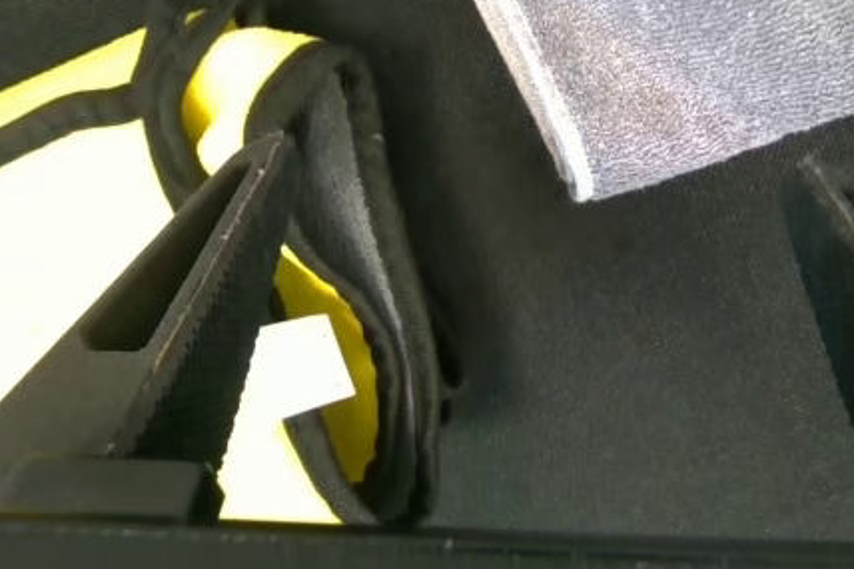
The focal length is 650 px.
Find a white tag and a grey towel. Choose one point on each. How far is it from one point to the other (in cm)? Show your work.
White tag: pixel (298, 376), depth ≈ 16.7 cm
Grey towel: pixel (715, 6), depth ≈ 18.6 cm
Difference across the image ≈ 15.4 cm
Depth difference = 18.6 - 16.7 = 1.9 cm
Straight-line distance = √(difference across the image² + depth difference²) = √(15.4² + 1.9²) = 15.5 cm
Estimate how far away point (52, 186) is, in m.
0.172
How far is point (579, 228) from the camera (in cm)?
21.4
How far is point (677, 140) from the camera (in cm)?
19.6
